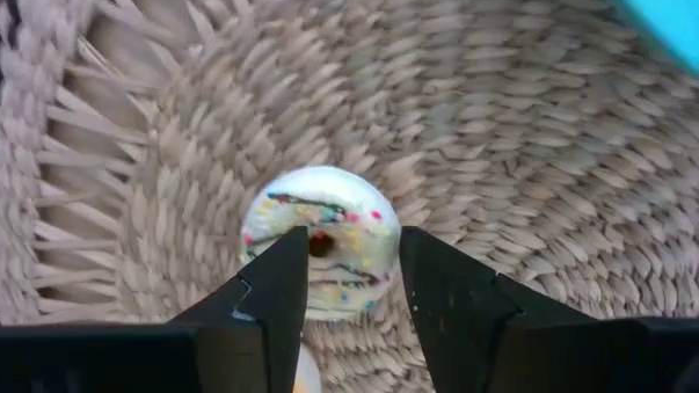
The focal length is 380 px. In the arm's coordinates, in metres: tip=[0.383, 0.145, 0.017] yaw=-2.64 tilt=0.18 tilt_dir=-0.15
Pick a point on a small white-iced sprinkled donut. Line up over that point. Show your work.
Small white-iced sprinkled donut: at (322, 218)
Going straight down, the gripper lands at: (362, 245)
Offset right in the picture ≈ -0.011 m
Offset up in the picture ≈ 0.008 m
Picture right, in the arm's axes = (cos(yaw), sin(yaw)) = (cos(-2.64), sin(-2.64)) = (-0.877, -0.481)
Picture up, in the arm's axes = (-sin(yaw), cos(yaw)) = (0.481, -0.877)
Move = offset right × picture right + offset up × picture up = -0.011 × (-0.877, -0.481) + 0.008 × (0.481, -0.877) = (0.013, -0.002) m
Target = tip + move = (0.383, 0.145) + (0.013, -0.002) = (0.396, 0.143) m
Length of the move = √(0.013² + (-0.002)²) = 0.013 m
Lined up already (within 0.02 m)? 0.013 < 0.02, so yes
